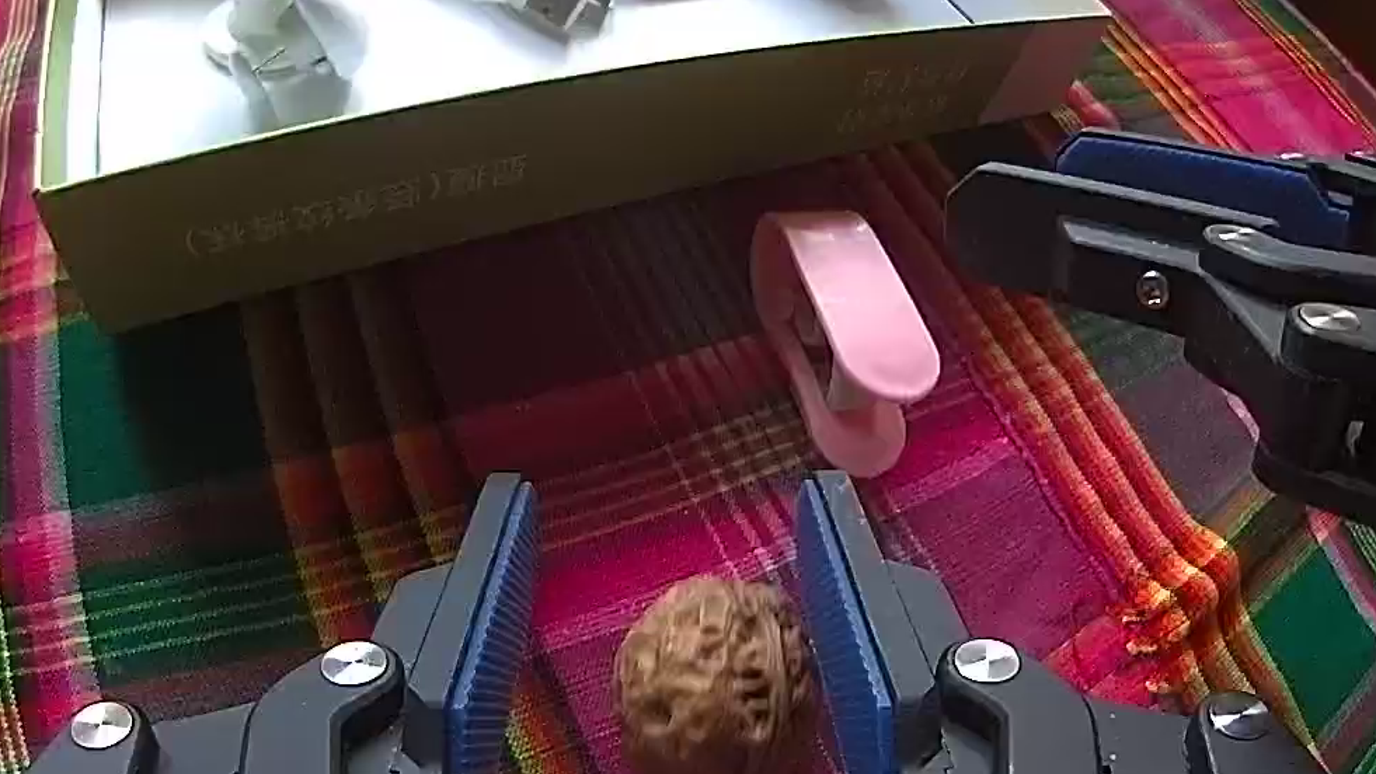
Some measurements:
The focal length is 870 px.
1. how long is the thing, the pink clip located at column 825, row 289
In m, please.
0.046
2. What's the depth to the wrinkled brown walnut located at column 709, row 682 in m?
0.099
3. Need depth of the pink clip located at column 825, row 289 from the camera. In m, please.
0.141
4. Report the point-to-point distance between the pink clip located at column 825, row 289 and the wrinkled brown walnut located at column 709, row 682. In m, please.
0.067
